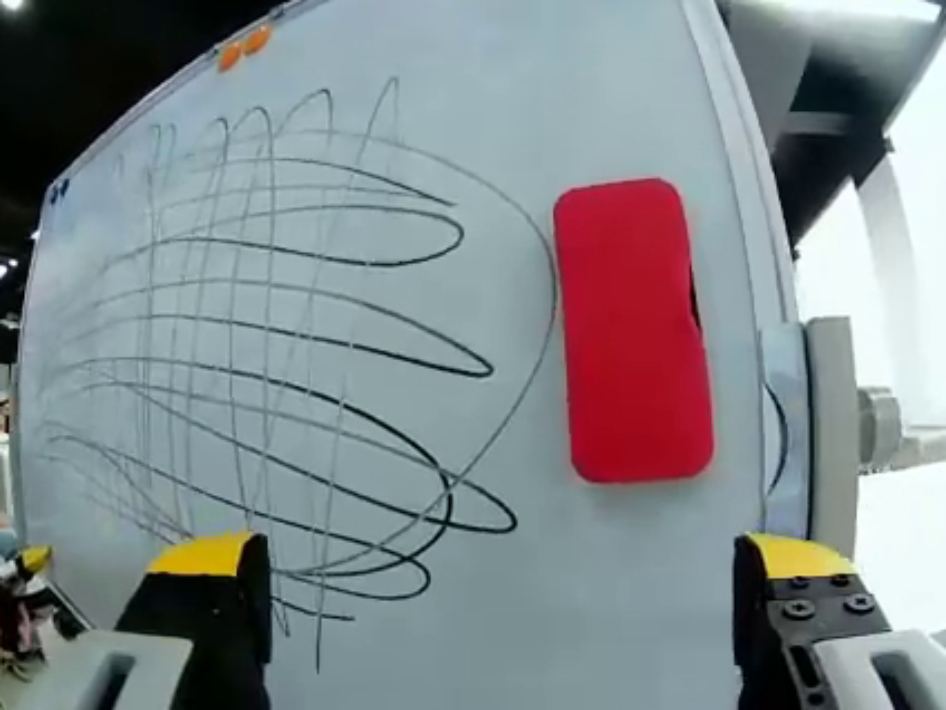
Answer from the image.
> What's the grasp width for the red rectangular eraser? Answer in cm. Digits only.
5.0
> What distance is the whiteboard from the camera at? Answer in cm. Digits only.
16.0
